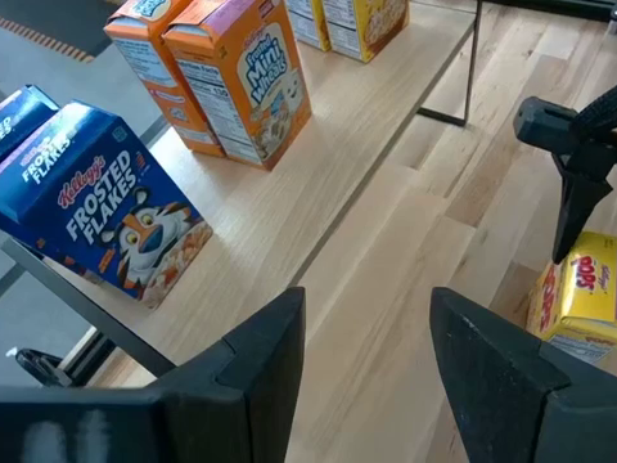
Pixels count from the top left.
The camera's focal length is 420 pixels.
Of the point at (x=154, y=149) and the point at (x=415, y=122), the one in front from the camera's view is the point at (x=154, y=149).
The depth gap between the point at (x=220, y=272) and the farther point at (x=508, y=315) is 7.7 cm.
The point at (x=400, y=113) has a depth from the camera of 34.3 cm.
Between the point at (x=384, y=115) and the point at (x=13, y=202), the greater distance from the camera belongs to the point at (x=384, y=115).
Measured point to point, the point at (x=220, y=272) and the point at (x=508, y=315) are 26.9 cm apart.
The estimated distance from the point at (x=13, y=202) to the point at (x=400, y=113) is 27.0 cm.
